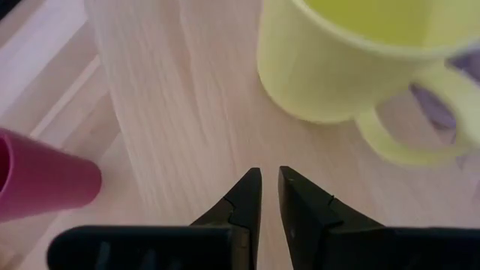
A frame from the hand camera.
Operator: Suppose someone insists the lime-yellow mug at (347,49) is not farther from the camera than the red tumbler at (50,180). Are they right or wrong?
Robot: Right
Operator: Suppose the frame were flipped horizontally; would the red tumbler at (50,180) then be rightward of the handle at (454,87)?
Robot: Yes
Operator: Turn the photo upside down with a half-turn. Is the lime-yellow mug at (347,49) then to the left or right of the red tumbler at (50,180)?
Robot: Left
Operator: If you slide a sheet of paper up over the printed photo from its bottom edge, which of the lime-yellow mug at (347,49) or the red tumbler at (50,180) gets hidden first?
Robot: The red tumbler
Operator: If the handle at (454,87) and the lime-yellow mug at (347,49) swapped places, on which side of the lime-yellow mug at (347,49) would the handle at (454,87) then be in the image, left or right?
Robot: Left
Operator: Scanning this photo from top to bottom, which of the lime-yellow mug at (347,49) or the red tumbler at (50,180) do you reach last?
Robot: The red tumbler
